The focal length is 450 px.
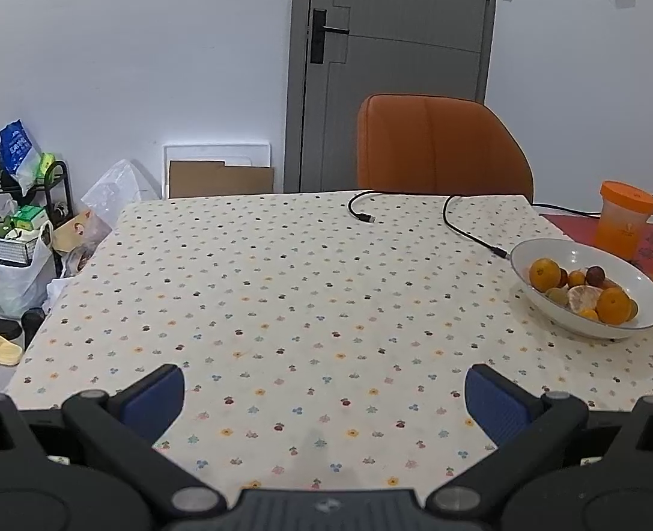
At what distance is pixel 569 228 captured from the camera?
691 millimetres

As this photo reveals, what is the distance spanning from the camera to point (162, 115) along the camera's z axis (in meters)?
1.69

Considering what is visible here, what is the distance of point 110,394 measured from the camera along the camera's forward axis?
307mm

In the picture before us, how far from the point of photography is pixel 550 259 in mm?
468

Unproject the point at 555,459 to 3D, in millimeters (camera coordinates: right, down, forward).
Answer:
(45, 38, 74)

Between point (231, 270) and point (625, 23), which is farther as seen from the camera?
point (625, 23)

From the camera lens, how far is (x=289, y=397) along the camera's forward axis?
0.33 m

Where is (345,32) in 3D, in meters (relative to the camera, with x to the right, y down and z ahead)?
(0.075, -0.937, 1.631)

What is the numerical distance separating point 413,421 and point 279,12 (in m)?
1.70

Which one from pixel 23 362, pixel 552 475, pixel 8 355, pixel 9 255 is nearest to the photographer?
pixel 552 475

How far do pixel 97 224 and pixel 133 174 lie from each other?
248 mm

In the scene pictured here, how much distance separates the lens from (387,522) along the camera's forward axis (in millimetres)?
55

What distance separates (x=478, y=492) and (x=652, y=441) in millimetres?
50

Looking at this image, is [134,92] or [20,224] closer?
[20,224]

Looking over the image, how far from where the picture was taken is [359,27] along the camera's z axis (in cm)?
162.8

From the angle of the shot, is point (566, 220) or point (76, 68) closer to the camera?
point (566, 220)

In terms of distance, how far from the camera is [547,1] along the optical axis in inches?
49.52

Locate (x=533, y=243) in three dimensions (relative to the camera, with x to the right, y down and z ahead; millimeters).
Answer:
(259, -27, 519)

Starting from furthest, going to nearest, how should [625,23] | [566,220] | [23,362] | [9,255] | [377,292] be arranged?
[9,255], [625,23], [566,220], [377,292], [23,362]

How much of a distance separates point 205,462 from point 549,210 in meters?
0.77

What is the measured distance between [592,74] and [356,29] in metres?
0.94

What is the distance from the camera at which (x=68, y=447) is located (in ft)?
0.27
